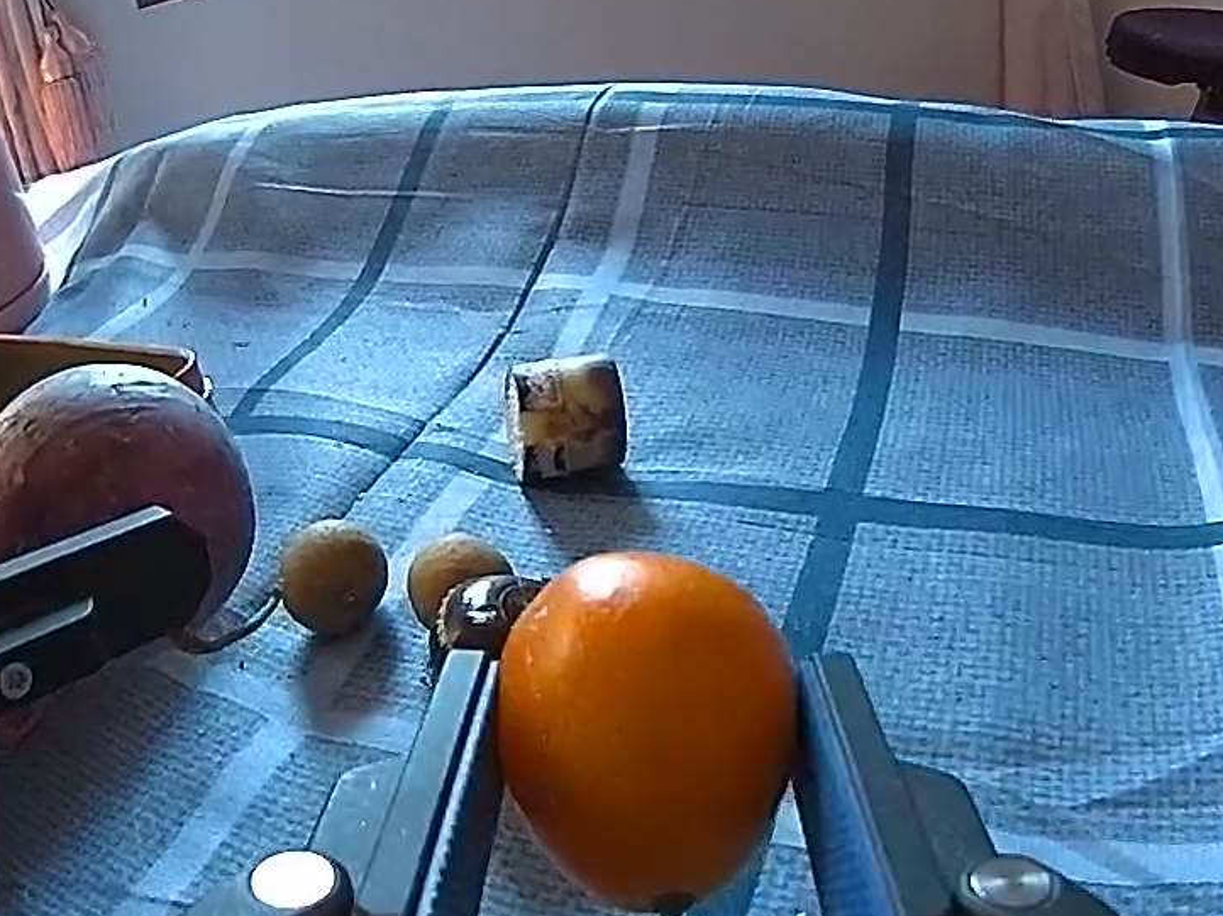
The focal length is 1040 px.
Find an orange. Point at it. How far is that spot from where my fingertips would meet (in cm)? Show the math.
Where the fingertips would meet: at (648, 698), depth ≈ 12.9 cm
Orange: at (647, 730), depth ≈ 10.2 cm
Ahead = object depth - fingertip depth = 10.2 - 12.9 = -2.7 cm
Right of the fingertips ≈ 0.0 cm
Down from the fingertips ≈ -0.4 cm
Straight-line distance = √(ahead² + right² + down²) = √((-2.7)² + 0.0² + (-0.4)²) = 2.7 cm
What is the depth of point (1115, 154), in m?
0.355
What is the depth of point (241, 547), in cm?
15.9
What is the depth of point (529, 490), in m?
0.293
